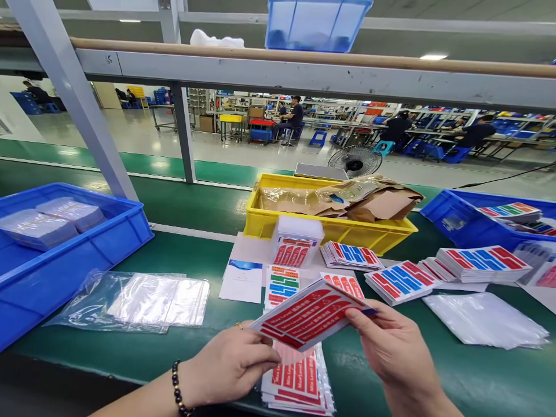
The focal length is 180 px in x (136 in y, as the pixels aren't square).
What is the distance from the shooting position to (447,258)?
2.027ft

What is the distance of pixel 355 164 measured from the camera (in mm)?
1416

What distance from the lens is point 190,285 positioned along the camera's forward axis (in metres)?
0.416

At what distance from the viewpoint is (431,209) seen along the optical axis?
1.003 m

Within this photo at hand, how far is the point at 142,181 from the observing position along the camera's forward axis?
999mm

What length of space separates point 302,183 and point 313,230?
37.0 cm

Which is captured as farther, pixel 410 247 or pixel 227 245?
pixel 410 247

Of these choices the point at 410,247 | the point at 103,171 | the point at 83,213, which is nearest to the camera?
the point at 103,171

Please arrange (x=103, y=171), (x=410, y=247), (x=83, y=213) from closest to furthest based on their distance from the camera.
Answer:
1. (x=103, y=171)
2. (x=83, y=213)
3. (x=410, y=247)

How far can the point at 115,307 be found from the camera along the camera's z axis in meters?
0.322

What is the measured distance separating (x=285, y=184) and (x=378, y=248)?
444 millimetres

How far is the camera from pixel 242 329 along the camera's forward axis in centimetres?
25.3

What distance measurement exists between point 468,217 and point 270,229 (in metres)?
0.770

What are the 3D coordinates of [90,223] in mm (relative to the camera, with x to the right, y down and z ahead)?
(-574, 62, 462)

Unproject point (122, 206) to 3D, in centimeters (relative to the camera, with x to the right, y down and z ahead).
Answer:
(-44.3, -1.0, 45.0)

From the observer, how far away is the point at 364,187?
0.672 meters

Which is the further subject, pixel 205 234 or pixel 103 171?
pixel 205 234

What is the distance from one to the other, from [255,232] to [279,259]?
0.463 feet

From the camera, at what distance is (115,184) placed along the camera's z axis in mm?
412

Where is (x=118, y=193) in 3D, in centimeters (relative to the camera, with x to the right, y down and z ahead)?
(-44.4, -5.5, 43.9)

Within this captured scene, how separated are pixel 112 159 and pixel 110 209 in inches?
8.49

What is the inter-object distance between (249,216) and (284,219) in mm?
108

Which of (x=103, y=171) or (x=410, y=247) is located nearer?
(x=103, y=171)
